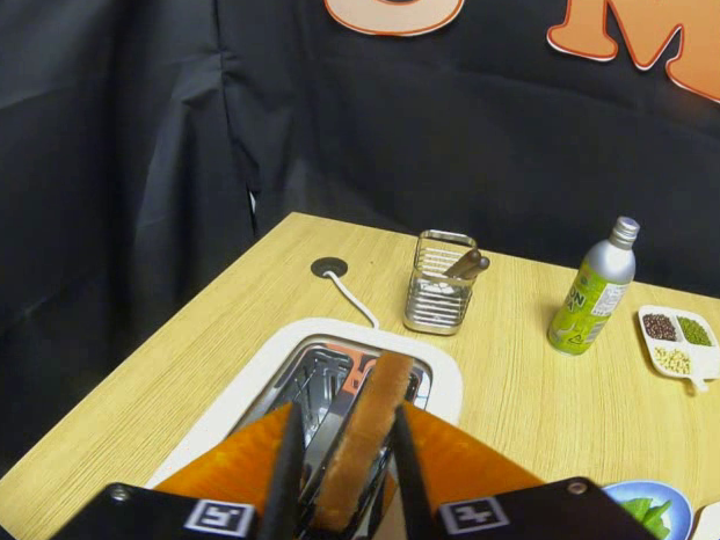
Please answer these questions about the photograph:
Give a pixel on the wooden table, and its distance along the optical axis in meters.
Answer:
(559,400), 0.370 meters

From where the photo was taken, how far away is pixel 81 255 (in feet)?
1.91

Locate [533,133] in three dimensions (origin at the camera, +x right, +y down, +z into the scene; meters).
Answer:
(0.308, -0.270, 0.580)

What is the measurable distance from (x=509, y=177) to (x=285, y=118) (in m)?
0.52

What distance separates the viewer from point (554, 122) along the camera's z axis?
0.55 m

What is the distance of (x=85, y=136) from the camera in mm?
505

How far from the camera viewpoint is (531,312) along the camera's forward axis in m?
0.51

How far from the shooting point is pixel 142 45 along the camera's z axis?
520 millimetres

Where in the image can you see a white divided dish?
(681, 344)

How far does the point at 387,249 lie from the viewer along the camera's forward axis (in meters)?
0.63

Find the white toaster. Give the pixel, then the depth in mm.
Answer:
[449,382], 203 mm

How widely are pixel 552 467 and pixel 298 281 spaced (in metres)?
0.43

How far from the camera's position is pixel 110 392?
35.7 centimetres

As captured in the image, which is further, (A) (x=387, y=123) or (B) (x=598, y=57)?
(A) (x=387, y=123)

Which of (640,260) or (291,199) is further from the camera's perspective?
(291,199)

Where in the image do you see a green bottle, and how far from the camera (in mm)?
(591,301), 378 mm

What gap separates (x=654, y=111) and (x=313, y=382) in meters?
0.68

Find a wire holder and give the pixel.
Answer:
[440, 284]

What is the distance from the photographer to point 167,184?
2.320ft

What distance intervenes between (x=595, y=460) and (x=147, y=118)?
37.08 inches

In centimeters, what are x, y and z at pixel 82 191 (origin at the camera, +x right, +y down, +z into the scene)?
(-50.4, -15.7, 54.5)

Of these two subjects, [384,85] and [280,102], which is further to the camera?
[280,102]

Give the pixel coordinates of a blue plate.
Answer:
(675,498)
